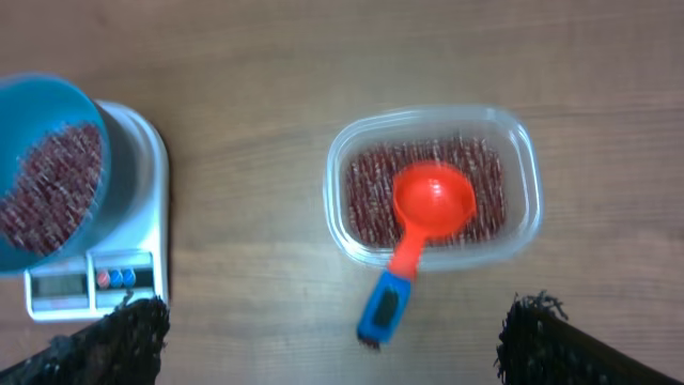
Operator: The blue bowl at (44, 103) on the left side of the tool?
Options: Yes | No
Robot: Yes
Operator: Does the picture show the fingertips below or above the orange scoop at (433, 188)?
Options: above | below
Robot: below
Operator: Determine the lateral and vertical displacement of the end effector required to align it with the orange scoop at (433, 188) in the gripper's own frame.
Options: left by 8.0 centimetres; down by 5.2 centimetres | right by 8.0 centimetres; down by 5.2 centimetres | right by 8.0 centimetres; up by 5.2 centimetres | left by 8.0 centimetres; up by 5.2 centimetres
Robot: right by 8.0 centimetres; down by 5.2 centimetres
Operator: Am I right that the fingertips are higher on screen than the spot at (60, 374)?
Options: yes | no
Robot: yes
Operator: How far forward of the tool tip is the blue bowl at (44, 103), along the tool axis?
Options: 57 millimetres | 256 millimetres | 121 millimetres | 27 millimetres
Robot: 256 millimetres
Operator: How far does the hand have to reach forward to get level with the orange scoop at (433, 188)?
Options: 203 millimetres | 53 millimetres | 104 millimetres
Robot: 203 millimetres
